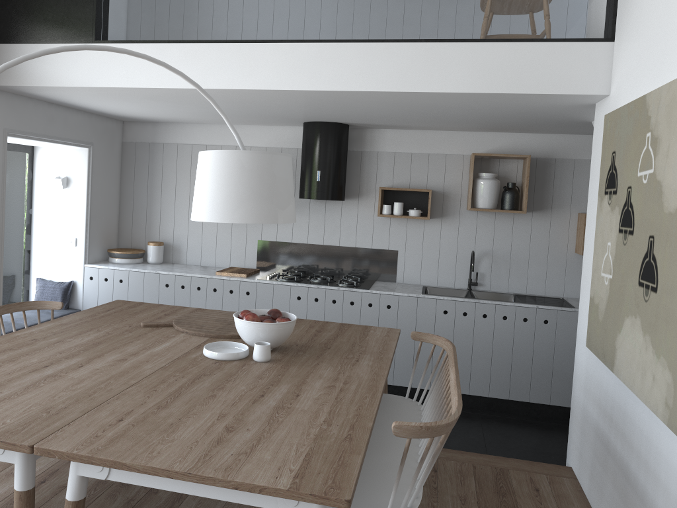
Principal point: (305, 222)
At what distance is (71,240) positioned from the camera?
5460 mm

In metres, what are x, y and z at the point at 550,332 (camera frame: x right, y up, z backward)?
(1.92, -0.85, -4.55)

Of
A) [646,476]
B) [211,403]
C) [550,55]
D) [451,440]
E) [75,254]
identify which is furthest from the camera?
[75,254]

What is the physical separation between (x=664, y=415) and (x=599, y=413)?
1020 mm

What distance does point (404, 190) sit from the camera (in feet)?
16.7

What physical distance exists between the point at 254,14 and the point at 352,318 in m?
2.54

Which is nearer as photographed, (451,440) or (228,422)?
(228,422)

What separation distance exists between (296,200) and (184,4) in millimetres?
2240

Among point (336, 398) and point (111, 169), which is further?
point (111, 169)

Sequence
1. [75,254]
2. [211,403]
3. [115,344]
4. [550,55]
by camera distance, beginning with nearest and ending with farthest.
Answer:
[211,403] → [115,344] → [550,55] → [75,254]

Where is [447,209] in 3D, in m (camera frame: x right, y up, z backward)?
(1.28, 0.12, -5.24)

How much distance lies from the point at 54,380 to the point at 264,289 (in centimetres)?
286

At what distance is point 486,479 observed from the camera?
127 inches

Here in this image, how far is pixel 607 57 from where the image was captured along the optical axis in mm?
3179

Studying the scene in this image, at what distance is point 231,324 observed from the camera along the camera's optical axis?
10.8 feet

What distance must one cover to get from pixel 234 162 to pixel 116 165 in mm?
3919

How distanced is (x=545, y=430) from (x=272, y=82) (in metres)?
3.23

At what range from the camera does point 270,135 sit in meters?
5.60

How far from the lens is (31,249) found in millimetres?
5571

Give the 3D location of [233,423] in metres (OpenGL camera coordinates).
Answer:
(-0.23, -0.67, -1.95)

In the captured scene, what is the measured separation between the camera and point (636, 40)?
2.80m

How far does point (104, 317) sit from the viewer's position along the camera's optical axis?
3368mm
